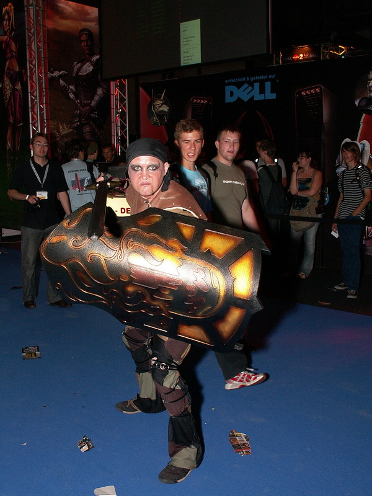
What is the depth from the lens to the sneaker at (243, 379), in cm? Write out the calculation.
Edges: (224, 384), (267, 375)
Actual size across the line of sight ≈ 30.2 cm
Apparent size = √((267 − 224)² + (384 − 375)²) = 44 px
Focal length ≈ 520 px
Distance from the camera = focal length × actual size / apparent size = 520 × 30.2 / 44 = 356.9 cm
